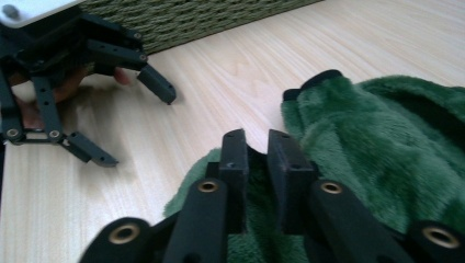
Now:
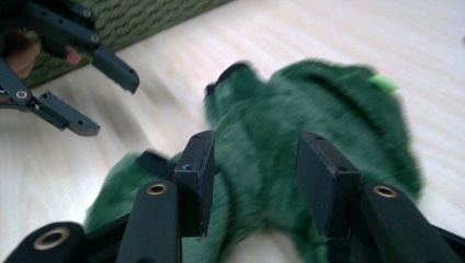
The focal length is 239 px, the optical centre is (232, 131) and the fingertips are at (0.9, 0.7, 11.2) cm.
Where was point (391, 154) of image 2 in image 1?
out of view
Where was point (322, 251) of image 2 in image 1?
out of view
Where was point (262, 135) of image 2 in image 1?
[366, 150]
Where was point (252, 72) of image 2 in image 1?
[347, 84]
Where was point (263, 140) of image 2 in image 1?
[364, 157]
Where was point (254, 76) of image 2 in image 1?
[351, 87]
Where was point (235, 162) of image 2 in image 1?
[336, 173]
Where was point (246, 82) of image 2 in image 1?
[341, 93]
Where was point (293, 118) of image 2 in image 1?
[401, 138]
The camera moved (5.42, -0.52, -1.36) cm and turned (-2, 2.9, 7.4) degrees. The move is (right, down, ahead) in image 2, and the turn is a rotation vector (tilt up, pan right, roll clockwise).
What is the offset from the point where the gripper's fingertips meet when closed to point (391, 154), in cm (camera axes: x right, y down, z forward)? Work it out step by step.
Match in image 1: out of view, so can't triangulate
Depth ≈ 17.1 cm
Right of the camera = (x − centre x) × depth ÷ focal length = (391 − 232) × 17.1 ÷ 239 = 11.4 cm
Down from the camera = (y − centre y) × depth ÷ focal length = (154 − 131) × 17.1 ÷ 239 = 1.6 cm
From the fingertips = (right, down, depth) − fingertips = (11.4, 1.6, 17.1) − (0.9, 0.7, 11.2) = (10.5, 0.9, 5.9) cm
Between the fingers? no
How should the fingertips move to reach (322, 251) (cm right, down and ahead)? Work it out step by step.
Match in image 1: out of view, so can't triangulate
Depth ≈ 11.9 cm
Right of the camera = (x − centre x) × depth ÷ focal length = (322 − 232) × 11.9 ÷ 239 = 4.5 cm
Down from the camera = (y − centre y) × depth ÷ focal length = (251 − 131) × 11.9 ÷ 239 = 6.0 cm
From the fingertips = (right, down, depth) − fingertips = (4.5, 6.0, 11.9) − (0.9, 0.7, 11.2) = (3.6, 5.3, 0.7) cm
Between the fingers? no
